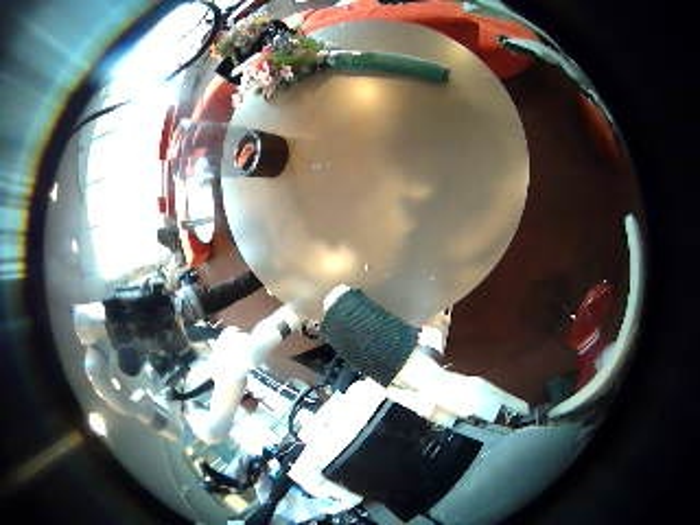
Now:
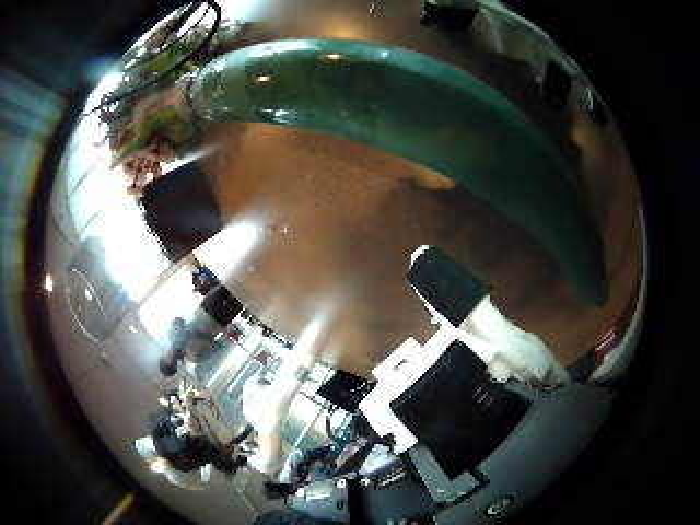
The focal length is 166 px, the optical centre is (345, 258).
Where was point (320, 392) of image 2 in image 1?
[295, 358]
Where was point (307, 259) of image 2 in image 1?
[336, 179]
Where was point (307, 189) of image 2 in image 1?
[346, 150]
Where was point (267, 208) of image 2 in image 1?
[326, 158]
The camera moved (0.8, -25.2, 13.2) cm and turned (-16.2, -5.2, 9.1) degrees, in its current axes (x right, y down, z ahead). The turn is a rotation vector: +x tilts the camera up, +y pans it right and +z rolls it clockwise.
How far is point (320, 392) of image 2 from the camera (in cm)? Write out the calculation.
In image 1: (295, 358)
Lens distortion: too large to triangulate
Depth ~ 46.9 cm
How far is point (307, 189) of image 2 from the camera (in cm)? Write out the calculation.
In image 1: (346, 150)
Lens distortion: too large to triangulate
Depth ~ 9.8 cm
